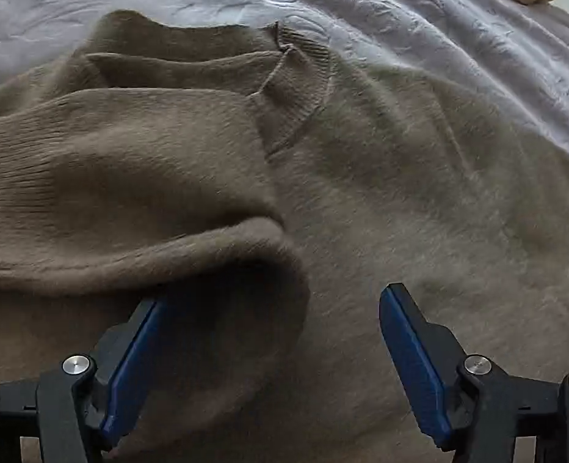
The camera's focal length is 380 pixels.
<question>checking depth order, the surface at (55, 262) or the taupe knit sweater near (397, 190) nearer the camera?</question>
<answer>surface at (55, 262)</answer>
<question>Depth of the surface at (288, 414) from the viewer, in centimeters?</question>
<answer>12.7</answer>
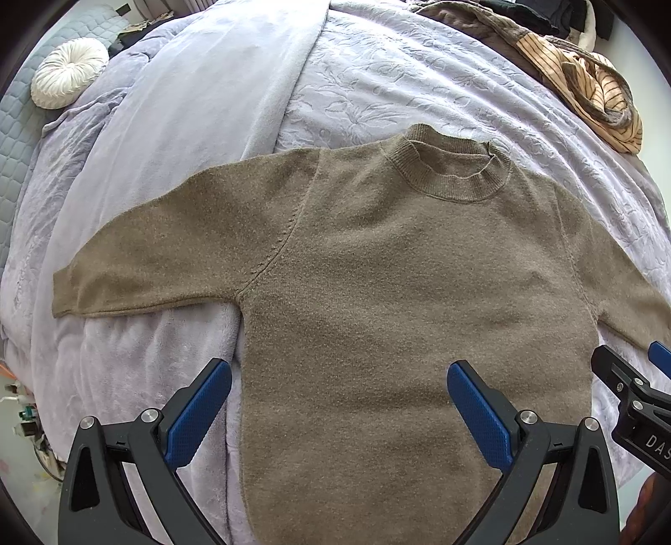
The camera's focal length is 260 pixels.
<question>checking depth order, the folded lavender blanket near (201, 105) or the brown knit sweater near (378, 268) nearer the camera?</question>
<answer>brown knit sweater</answer>
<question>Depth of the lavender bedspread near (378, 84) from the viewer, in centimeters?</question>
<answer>26.9</answer>
